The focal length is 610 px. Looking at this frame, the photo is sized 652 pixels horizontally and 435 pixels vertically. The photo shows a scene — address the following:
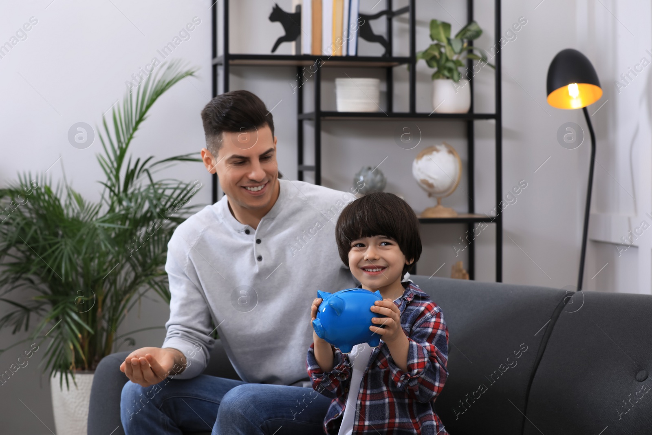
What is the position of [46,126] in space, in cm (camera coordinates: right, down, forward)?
(-119, -39, 262)

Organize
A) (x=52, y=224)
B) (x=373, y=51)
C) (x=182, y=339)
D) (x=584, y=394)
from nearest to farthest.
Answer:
1. (x=584, y=394)
2. (x=182, y=339)
3. (x=52, y=224)
4. (x=373, y=51)

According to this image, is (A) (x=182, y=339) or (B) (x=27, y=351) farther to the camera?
(B) (x=27, y=351)

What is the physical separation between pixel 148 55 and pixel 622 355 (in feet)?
7.26

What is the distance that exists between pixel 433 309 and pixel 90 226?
4.85 ft

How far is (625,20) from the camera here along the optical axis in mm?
2727

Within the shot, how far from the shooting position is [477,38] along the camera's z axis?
2881 millimetres

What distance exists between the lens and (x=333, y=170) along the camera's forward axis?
2.90 m

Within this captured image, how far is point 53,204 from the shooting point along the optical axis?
91.2 inches

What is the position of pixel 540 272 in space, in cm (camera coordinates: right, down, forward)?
(109, 28, 312)

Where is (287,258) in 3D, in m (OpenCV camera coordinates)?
(-0.10, 0.11, 1.63)

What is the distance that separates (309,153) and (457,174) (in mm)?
688

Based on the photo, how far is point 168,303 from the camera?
2.56 m

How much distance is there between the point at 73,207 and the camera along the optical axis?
8.26 feet

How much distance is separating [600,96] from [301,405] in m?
1.86

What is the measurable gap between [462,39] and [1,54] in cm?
199

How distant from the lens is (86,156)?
2.66 metres

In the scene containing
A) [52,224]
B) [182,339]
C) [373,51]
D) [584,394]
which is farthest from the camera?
[373,51]

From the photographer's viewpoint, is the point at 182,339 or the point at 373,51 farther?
the point at 373,51

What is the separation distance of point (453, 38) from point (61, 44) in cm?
171

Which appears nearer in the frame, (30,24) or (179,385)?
(179,385)

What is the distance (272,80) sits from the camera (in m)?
2.83

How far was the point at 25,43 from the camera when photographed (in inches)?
103
